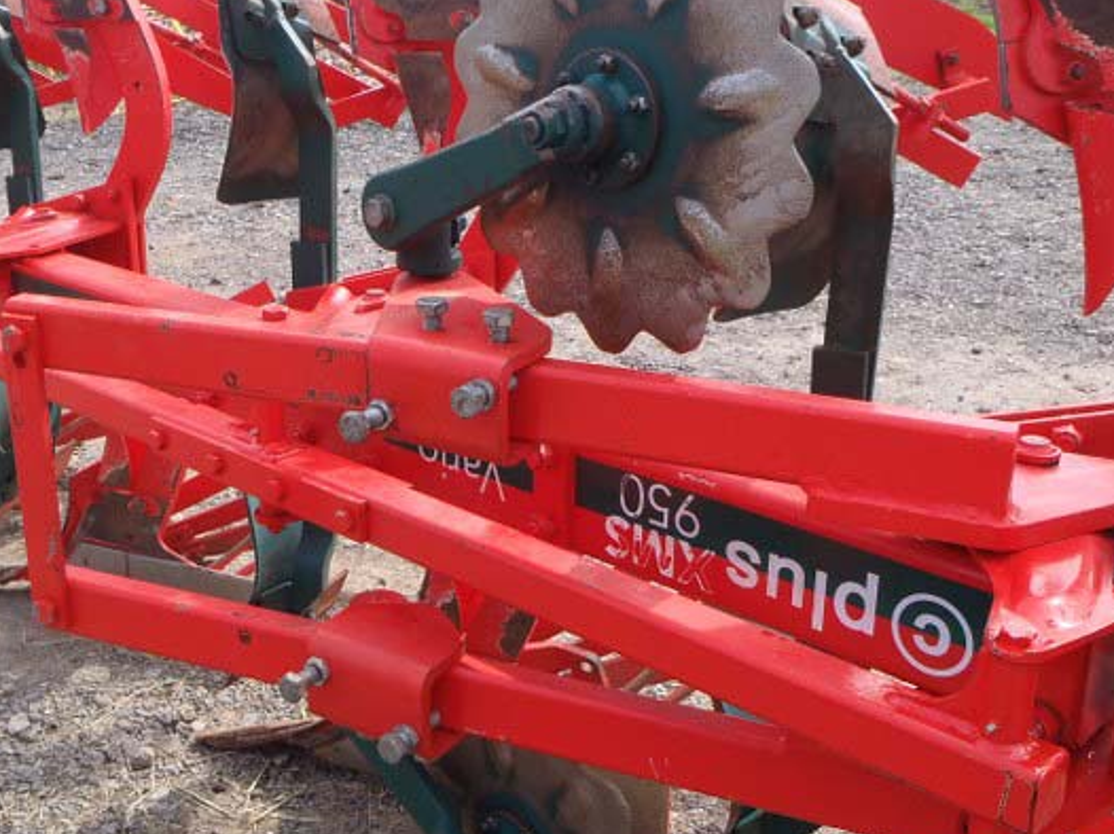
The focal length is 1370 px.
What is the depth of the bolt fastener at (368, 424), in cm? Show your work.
Opposite edges: (339, 432), (393, 411)
Physical size ≈ 5.7 cm
Size in the image = √((393 - 339)² + (432 - 411)²) = 58 px
Depth = focal length × physical size / size in the image = 1370 × 5.7 / 58 = 134.6 cm
